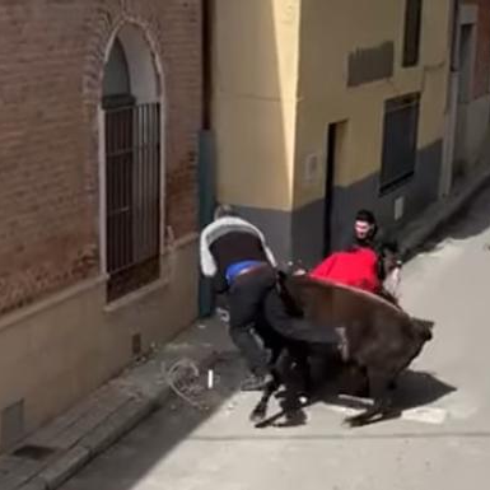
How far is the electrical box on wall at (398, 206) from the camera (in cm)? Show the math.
Endpoints: (399, 196), (398, 220)
Actual span ≈ 33.7 cm
Apparent span = √((399 - 398)² + (220 - 196)²) = 24 px
Focal length ≈ 1180 px
Depth = focal length · actual span / apparent span = 1180 · 33.7 / 24 = 1656.9 cm
